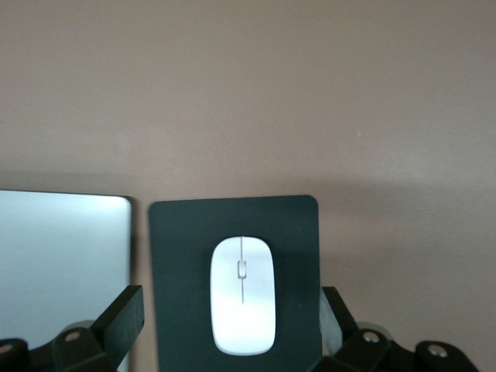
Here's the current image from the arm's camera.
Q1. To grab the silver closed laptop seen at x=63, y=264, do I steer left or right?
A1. Left, judging by the image.

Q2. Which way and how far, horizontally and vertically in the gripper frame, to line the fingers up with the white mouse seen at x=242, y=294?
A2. Shift 0.2 centimetres to the right and 4.5 centimetres down.

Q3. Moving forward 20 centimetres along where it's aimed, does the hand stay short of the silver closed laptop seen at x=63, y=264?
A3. No.

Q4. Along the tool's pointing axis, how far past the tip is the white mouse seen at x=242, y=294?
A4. The white mouse seen at x=242, y=294: 10.8 centimetres.

